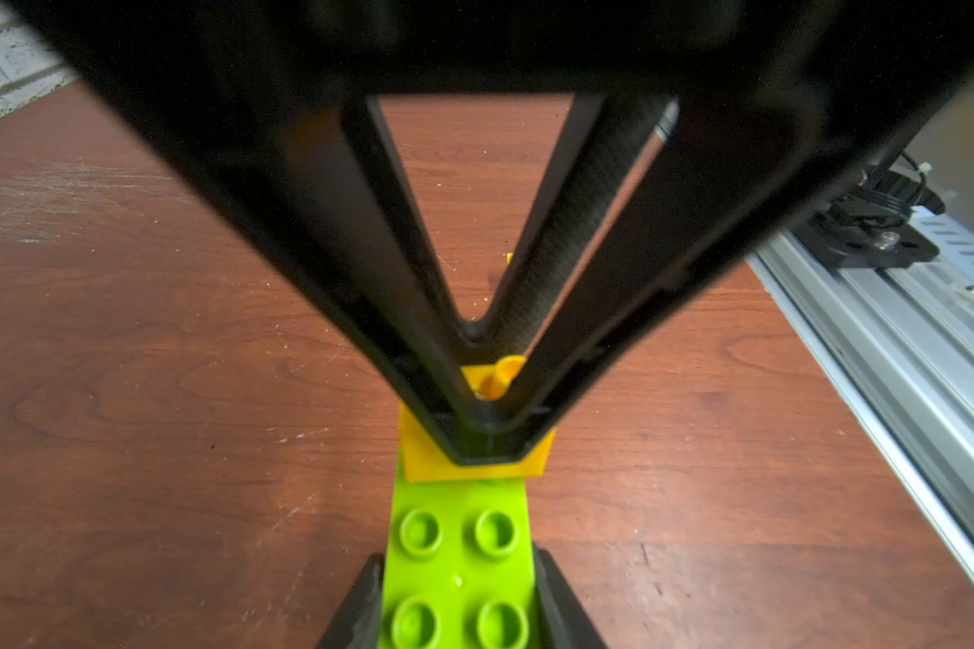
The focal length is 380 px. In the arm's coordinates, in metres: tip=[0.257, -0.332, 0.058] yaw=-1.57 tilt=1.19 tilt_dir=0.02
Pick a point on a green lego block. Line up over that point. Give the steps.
Green lego block: pixel (459, 590)
Where the gripper would land: (461, 563)
Error right in the picture ~ 0.000 m
Error up in the picture ~ -0.006 m
Picture right, in the arm's axes = (cos(yaw), sin(yaw)) = (cos(-1.57), sin(-1.57)) = (0.001, -1.000)
Picture up, in the arm's axes = (-sin(yaw), cos(yaw)) = (1.000, 0.001)
Move = error right * picture right + error up * picture up = 0.000 * (0.001, -1.000) + (-0.006) * (1.000, 0.001) = (-0.006, 0.000) m
New position = tip + move = (0.257, -0.332) + (-0.006, 0.000) = (0.251, -0.332) m
Distance to move = sqrt((-0.006)**2 + 0.000**2) = 0.006 m
Lined up before the move (within 0.02 m)? 0.006 < 0.02, so yes
